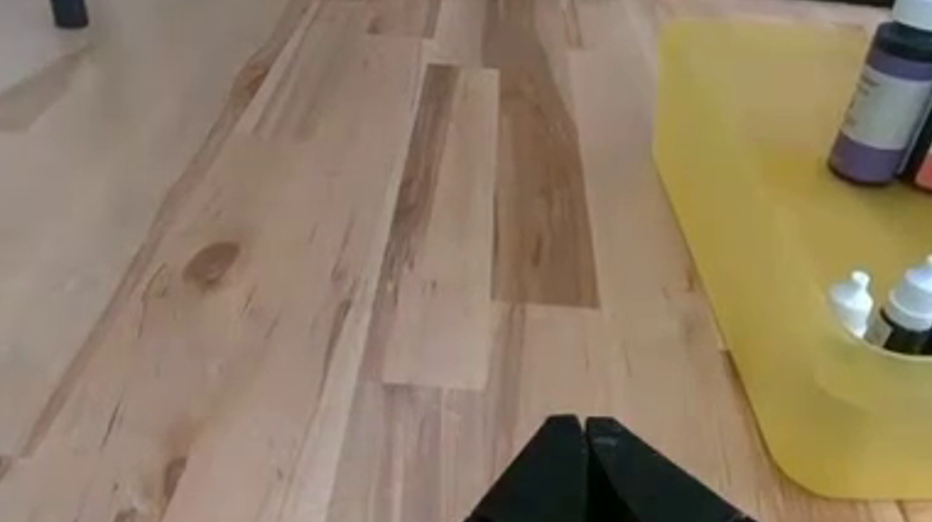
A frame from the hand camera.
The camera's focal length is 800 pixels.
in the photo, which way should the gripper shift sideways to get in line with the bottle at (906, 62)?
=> Right
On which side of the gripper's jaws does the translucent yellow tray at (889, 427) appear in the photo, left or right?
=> Right
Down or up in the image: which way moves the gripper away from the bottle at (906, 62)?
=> Down
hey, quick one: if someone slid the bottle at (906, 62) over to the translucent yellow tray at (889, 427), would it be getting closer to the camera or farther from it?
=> Closer
